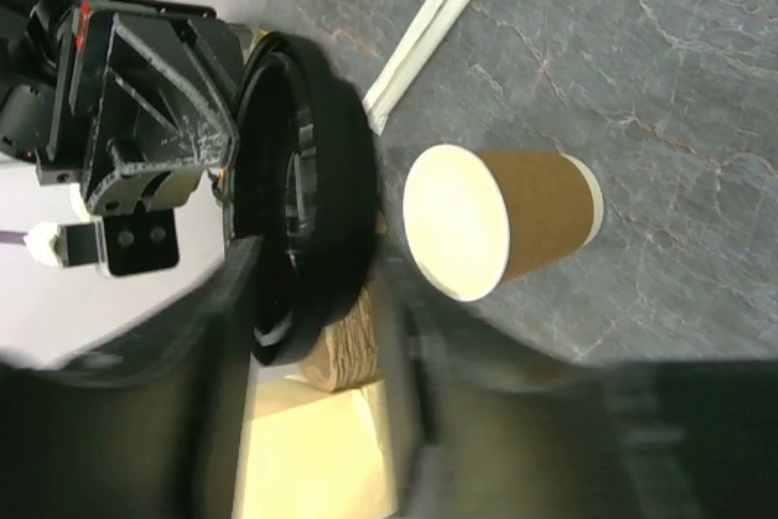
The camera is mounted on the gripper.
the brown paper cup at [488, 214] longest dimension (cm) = 11.3
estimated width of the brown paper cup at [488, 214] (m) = 0.072
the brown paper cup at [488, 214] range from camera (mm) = 295
